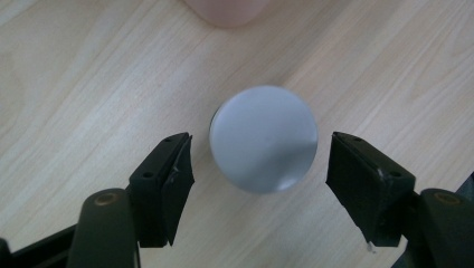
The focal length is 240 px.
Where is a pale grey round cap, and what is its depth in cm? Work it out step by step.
Position in the image: (264, 128)
Edge pixels: (210, 139), (316, 139)
Size in the image = 316 - 210 = 106 px
Actual size ≈ 4.8 cm
Distance = focal length × actual size / size in the image = 240 × 4.8 / 106 = 10.9 cm
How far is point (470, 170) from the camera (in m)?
0.17
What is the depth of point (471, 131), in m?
0.17
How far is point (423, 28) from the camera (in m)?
0.15
